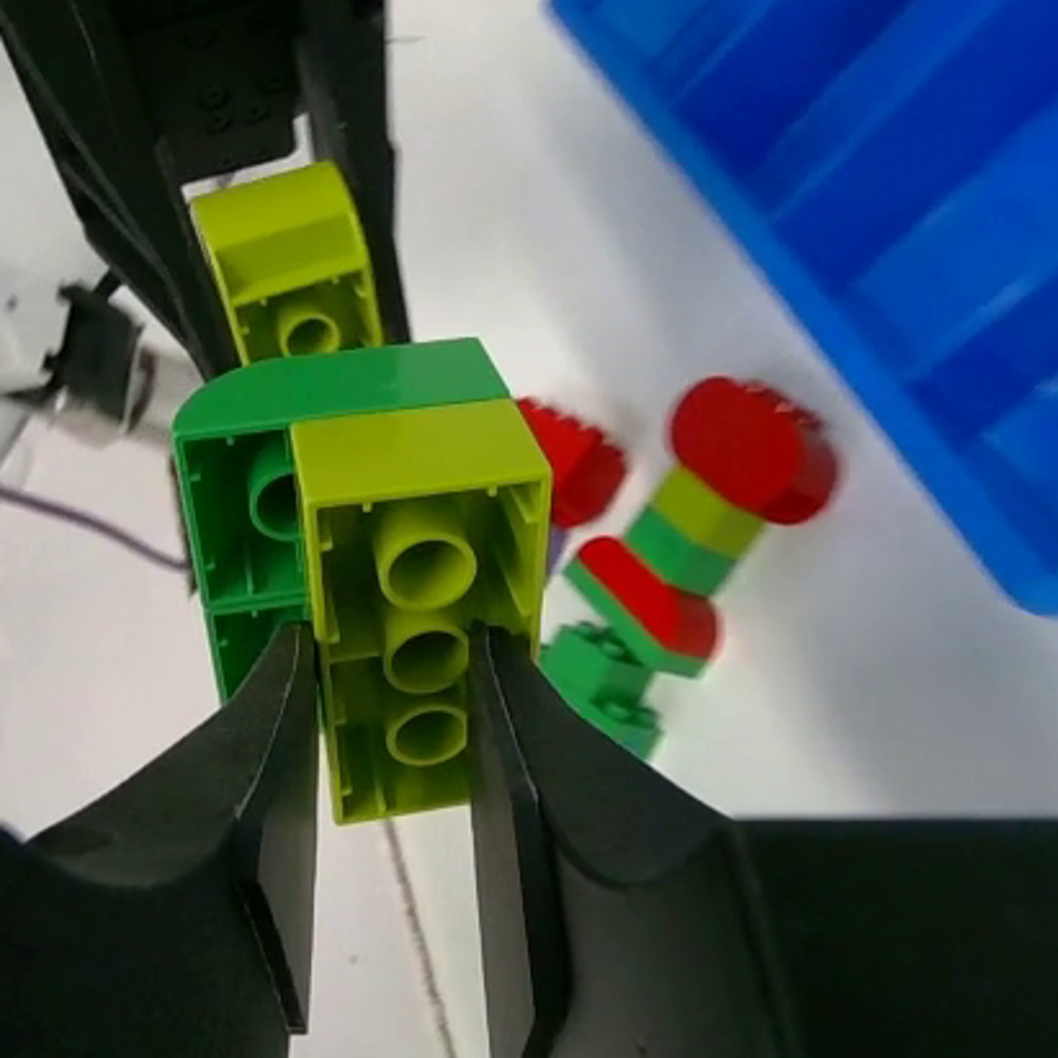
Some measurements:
[request] How wide is the green lego near [428, 503], so I know how far to open the claw (metres)? Roughly is fine.
[reply] 0.03 m
[request] For this photo, is the green lego near [428, 503] or the blue tray closer to the camera?
[reply] the green lego
[request] I want to know how far the green lego near [428, 503] is from the blue tray near [938, 91]. Give it in metres. Roughly is fine.
[reply] 0.29 m
